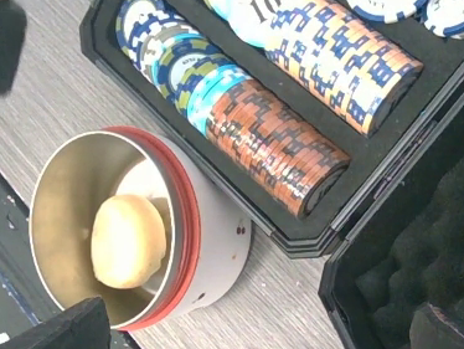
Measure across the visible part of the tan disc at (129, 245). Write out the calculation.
Physical span ≈ 5.6 cm
Edge pixels: (129, 195), (129, 288)
Span in pixels = 288 - 195 = 93 px
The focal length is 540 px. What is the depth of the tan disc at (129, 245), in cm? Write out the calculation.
Distance = focal length × physical span / span in pixels = 540 × 5.6 / 93 = 32.5 cm
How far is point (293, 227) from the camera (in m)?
0.27
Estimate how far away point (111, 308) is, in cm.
32.5
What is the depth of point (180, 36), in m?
0.28
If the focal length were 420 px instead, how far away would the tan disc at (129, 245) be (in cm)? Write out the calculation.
Distance = focal length × physical span / span in pixels = 420 × 5.6 / 93 = 25.3 cm
